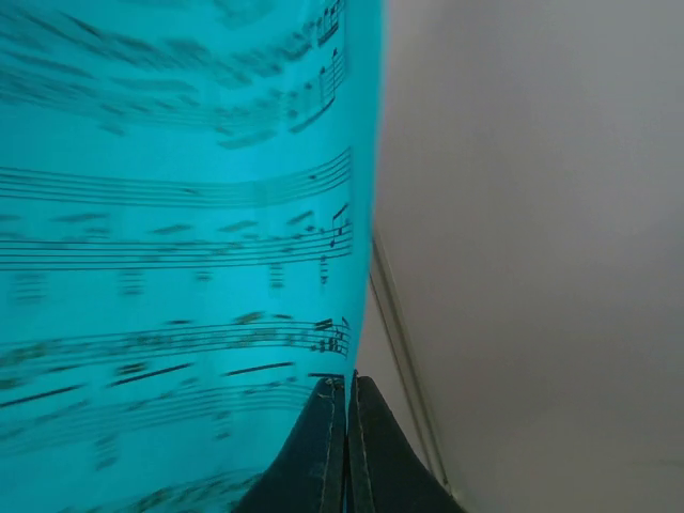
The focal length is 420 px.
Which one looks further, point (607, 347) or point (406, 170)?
point (406, 170)

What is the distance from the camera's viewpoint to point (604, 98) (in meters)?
0.275

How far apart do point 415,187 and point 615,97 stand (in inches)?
8.84

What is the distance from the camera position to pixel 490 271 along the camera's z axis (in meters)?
0.404

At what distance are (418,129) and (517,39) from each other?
0.137 meters

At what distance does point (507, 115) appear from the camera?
33.9cm

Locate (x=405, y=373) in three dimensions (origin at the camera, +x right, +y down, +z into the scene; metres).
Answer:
(0.101, 0.189, 0.685)

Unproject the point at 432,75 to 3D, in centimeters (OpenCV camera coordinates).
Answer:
(8.4, -17.3, 39.5)

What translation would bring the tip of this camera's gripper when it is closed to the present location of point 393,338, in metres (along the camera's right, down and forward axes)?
(0.080, 0.095, 0.574)

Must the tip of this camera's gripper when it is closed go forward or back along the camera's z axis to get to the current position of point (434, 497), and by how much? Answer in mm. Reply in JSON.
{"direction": "back", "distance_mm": 46}

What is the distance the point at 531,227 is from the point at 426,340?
0.270 m

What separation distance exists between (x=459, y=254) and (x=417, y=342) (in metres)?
0.212

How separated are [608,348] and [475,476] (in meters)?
0.360

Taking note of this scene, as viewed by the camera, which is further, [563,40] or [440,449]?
[440,449]

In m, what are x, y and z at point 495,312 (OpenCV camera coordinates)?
(0.151, 0.054, 0.415)

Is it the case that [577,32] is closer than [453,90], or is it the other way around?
[577,32]

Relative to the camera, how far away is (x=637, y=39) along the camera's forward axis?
0.254 m

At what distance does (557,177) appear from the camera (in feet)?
1.040

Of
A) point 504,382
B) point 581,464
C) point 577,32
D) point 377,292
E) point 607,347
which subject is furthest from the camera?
point 377,292

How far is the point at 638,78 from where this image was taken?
10.16 inches

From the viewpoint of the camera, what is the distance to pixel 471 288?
437 mm

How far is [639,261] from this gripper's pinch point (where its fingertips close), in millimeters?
276

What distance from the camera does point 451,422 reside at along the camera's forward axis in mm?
597

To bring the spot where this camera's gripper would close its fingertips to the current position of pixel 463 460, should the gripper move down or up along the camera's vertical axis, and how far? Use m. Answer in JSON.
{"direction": "down", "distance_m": 0.257}

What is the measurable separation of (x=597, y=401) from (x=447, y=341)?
0.676 ft

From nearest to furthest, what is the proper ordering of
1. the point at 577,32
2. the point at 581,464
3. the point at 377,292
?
the point at 577,32, the point at 581,464, the point at 377,292

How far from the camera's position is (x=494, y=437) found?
49.3 cm
